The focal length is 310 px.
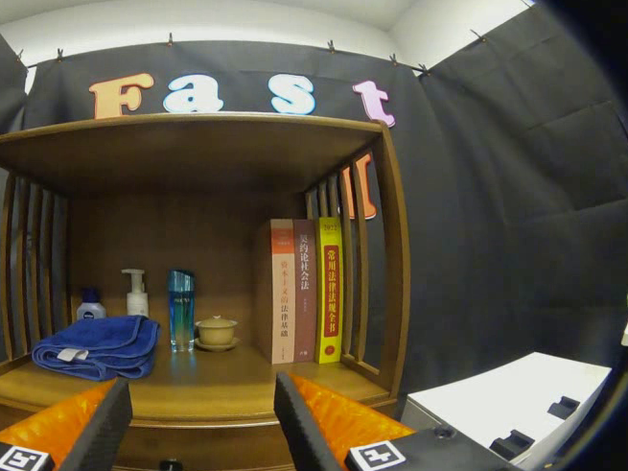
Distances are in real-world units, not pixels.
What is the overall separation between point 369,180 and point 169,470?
3.830ft

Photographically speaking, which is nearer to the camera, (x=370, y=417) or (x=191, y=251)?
(x=370, y=417)

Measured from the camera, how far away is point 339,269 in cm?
53.6

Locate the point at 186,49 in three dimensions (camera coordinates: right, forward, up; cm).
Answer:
(-46.6, 109.3, 97.7)

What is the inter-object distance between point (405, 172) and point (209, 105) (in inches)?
32.58

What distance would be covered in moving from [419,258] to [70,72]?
174.6cm

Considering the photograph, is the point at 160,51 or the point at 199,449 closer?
the point at 199,449

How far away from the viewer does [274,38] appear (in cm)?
126.5

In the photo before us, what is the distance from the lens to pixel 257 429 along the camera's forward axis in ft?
0.945

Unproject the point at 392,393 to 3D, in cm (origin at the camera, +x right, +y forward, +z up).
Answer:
(12.3, 35.9, -22.7)

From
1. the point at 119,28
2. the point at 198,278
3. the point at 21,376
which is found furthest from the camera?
the point at 119,28

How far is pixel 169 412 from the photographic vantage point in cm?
27.9

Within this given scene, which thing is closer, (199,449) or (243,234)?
(199,449)

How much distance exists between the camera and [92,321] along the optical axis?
413 millimetres

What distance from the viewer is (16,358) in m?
0.284

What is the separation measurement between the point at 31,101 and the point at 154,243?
1100 mm

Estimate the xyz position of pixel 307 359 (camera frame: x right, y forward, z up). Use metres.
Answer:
(0.001, 0.523, -0.248)

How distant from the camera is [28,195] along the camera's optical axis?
0.367m

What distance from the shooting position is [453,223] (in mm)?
1316

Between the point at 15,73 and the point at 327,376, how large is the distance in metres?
1.647

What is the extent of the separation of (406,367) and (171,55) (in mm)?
1790

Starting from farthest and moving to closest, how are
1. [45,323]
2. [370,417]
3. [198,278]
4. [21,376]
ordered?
[198,278], [45,323], [21,376], [370,417]

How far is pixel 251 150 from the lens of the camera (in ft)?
1.470
